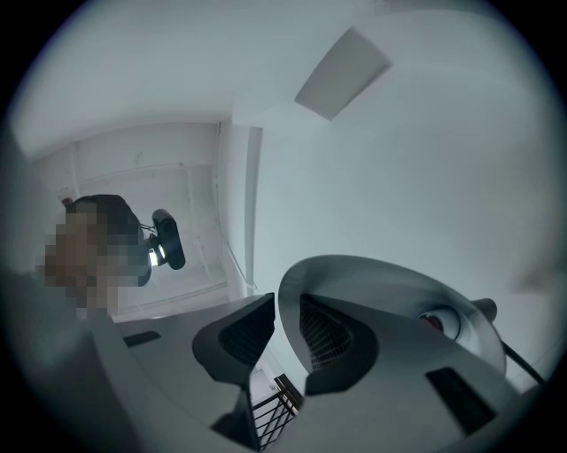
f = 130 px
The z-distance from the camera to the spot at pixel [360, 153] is 0.269 metres.
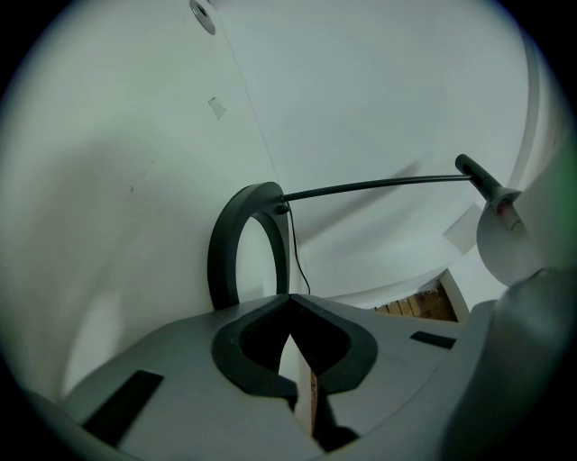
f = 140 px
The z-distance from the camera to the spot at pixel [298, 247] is 0.445 metres.
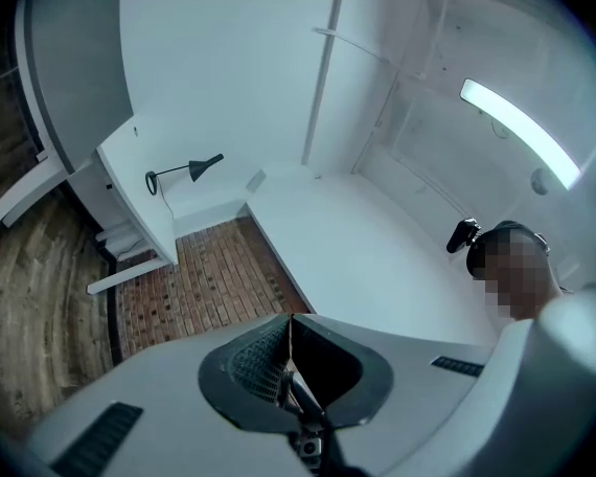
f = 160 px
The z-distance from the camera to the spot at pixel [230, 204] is 1.217 metres.
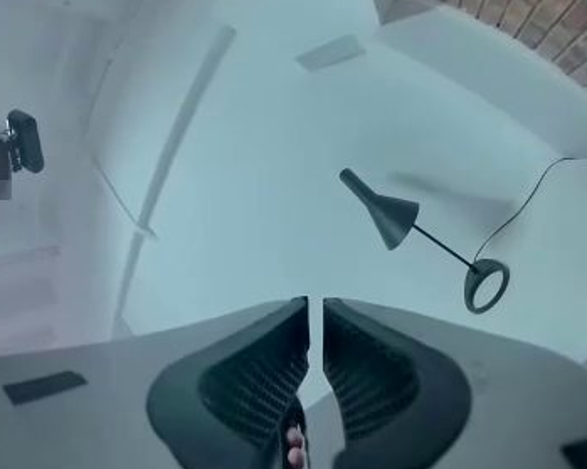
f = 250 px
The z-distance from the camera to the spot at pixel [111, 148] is 1.351 metres.
